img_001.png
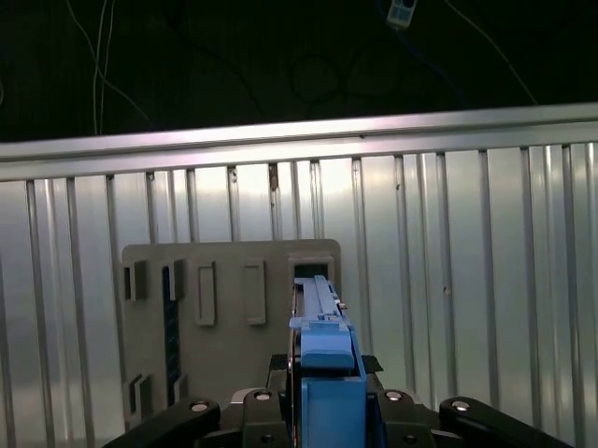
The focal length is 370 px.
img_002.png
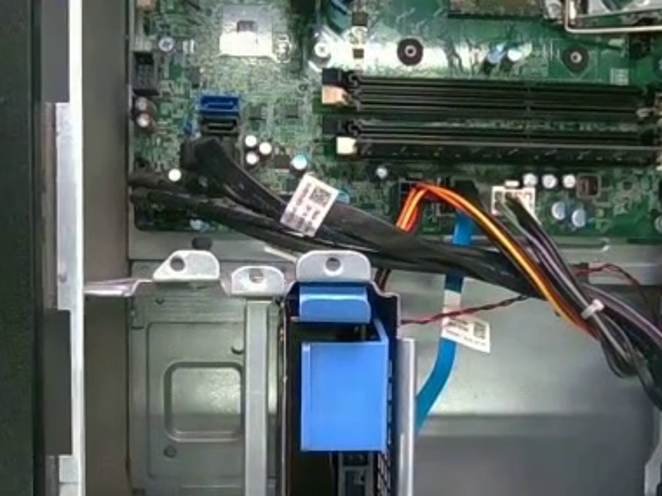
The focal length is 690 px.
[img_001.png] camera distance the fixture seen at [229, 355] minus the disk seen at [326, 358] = 23.0 centimetres
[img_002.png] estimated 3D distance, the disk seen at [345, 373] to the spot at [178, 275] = 4.6 centimetres
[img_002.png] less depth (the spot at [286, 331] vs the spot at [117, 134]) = the spot at [286, 331]
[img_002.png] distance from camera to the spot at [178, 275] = 16.0 centimetres
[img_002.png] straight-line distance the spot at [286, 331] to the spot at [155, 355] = 16.4 centimetres
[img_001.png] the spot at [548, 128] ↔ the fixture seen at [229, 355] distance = 37.1 centimetres
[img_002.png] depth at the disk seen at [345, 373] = 16.4 centimetres
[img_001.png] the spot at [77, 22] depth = 120.5 centimetres
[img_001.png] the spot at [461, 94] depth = 115.6 centimetres
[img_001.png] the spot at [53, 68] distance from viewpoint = 121.0 centimetres
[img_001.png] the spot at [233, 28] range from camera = 117.8 centimetres
